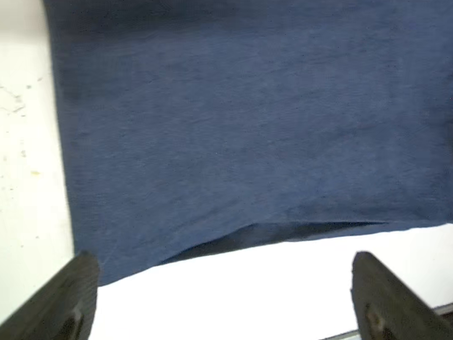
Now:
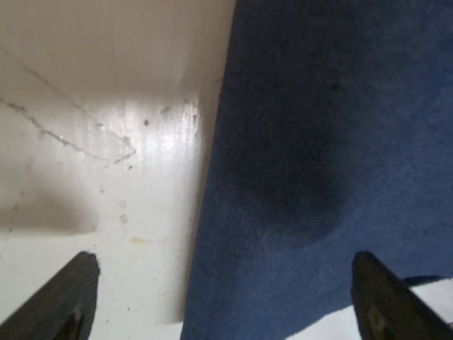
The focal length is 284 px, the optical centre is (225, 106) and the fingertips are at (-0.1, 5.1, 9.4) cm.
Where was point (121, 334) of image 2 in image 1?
[35, 262]
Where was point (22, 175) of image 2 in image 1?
out of view
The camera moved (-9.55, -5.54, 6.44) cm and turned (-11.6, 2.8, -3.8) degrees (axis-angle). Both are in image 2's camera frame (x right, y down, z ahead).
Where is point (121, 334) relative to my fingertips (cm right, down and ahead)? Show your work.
In image 1: (35, 262)
Lens distortion: small
Without the rotation = (35, 262) rotated by (11.6, -2.8, 3.8) degrees = (23, 185)
Disparity in y = 185 - 334 = -149 px
Pixels from centre = 185 - 106 = 79 px
Depth = (focal length * move down - pixels from centre * move ahead) / disparity = (284 * (-5.54) - 79 * 6.44) / (-149) = (-1573.36 - 508.76) / (-149) = -2082.12 / (-149) = 14.0 cm
Right of the camera ~ -5.2 cm
Down from the camera ~ 10.5 cm
Offset = (right, down, depth) - fingertips = (-5.2, 10.5, 14.0) - (-0.1, 5.1, 9.4) = (-5.1, 5.4, 4.6) cm
Would closing now pinch that exact spot? no
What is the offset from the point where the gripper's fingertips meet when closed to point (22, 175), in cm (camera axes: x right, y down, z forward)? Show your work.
In image 1: out of view, so can't triangulate
Estimated depth ~ 8.5 cm
Right of the camera ~ -6.1 cm
Down from the camera ~ 1.9 cm
Offset = (right, down, depth) - fingertips = (-6.1, 1.9, 8.5) - (-0.1, 5.1, 9.4) = (-6.0, -3.2, -0.9) cm
Would closing now pinch that exact spot? no
